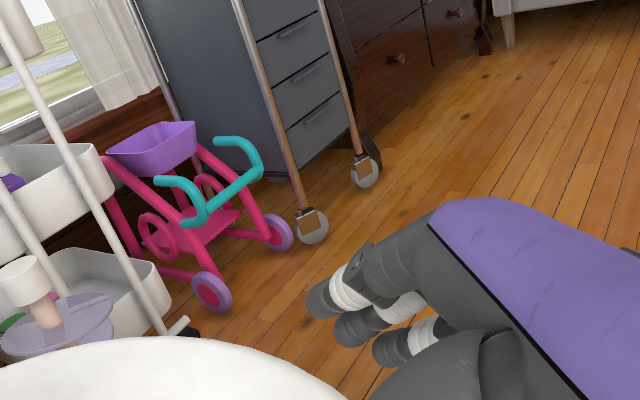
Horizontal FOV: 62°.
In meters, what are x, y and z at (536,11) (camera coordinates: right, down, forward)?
(1.155, -1.005, 2.837)

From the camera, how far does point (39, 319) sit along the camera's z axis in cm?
72.4

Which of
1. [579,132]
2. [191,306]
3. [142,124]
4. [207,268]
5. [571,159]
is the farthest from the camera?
[142,124]

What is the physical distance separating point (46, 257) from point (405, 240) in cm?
85.9

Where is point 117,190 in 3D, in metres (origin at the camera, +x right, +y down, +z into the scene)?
(-0.599, -0.028, 1.574)

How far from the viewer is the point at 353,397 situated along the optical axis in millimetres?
905

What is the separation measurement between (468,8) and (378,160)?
1.005 m

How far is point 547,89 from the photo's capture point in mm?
1854

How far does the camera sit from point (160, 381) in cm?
37.1

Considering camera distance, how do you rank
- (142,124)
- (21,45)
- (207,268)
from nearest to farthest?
(21,45), (207,268), (142,124)

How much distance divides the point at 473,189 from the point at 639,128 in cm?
49.1

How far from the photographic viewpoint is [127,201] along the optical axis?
5.231 ft

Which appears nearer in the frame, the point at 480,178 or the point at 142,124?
the point at 480,178

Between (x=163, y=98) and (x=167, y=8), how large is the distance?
0.465 metres

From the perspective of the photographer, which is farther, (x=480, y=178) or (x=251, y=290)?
(x=480, y=178)

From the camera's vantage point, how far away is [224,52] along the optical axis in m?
1.225

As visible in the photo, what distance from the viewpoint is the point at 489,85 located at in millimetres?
2048

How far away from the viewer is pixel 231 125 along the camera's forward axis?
1.343m

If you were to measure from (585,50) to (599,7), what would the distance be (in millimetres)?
661

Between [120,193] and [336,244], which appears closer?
[336,244]

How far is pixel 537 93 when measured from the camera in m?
1.847

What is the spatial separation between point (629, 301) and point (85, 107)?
162.2 centimetres

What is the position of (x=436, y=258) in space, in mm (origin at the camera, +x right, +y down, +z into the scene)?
(25, 12, 112)
